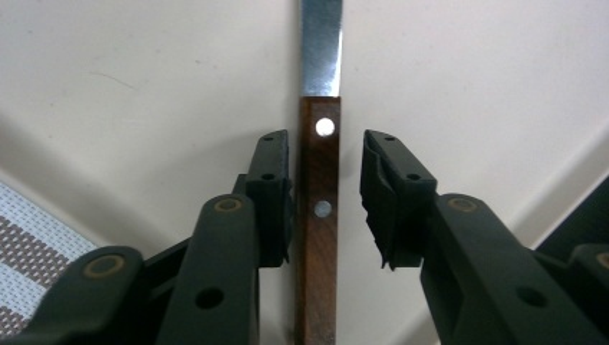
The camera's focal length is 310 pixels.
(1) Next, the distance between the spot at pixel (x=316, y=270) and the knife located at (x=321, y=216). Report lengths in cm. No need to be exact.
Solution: 2 centimetres
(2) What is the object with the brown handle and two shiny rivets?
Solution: It looks like a knife with a wooden handle and a metal blade.
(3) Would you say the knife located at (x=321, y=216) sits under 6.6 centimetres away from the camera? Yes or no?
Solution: No
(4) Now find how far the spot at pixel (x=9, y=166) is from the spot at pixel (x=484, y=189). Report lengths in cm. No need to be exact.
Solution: 17 centimetres
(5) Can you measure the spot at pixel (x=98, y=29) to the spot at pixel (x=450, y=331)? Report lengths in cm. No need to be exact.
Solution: 11 centimetres
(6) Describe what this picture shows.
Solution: Two black gripper fingers are on either side of the wooden handle of what looks like a knife, which lies on a pale surface.
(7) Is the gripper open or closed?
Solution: It is open.
